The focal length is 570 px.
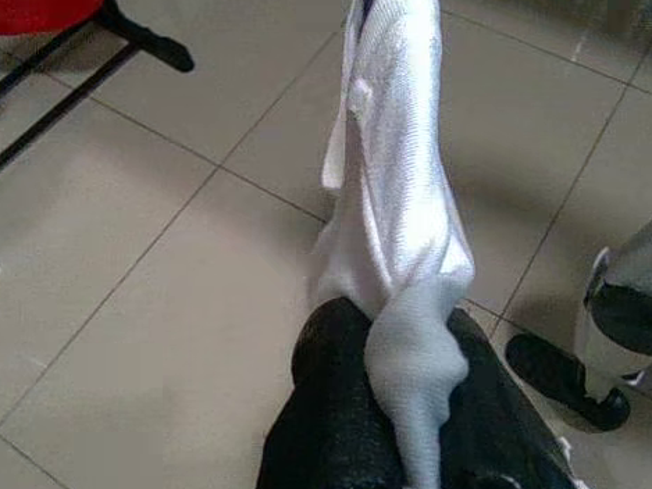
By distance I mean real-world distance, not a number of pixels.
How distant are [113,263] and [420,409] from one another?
0.930 m

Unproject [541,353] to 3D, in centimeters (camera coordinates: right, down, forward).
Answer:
(31.0, 15.8, 79.2)

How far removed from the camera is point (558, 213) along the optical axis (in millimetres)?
930

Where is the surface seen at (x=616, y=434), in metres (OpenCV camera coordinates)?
(0.410, 0.268, 0.762)

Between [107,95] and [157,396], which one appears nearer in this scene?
[157,396]

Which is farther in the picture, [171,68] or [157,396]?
[171,68]

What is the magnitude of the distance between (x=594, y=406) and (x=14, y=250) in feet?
3.038

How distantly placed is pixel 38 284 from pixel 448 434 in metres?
0.976

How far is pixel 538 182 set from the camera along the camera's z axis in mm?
953

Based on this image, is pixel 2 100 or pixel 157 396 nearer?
pixel 157 396

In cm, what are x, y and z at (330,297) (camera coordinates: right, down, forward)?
(0.1, 0.9, 8.9)

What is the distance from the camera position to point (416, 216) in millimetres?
82

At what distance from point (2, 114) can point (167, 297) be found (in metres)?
0.511

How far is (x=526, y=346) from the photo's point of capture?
31.60 inches

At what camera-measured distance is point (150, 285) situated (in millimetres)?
899

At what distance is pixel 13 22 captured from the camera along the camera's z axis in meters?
0.947

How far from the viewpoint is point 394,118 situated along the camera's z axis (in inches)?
3.52

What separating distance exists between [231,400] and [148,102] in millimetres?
582

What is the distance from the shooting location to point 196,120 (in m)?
1.039

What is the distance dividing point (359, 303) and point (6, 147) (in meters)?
1.127

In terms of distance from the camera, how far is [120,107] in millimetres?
1061
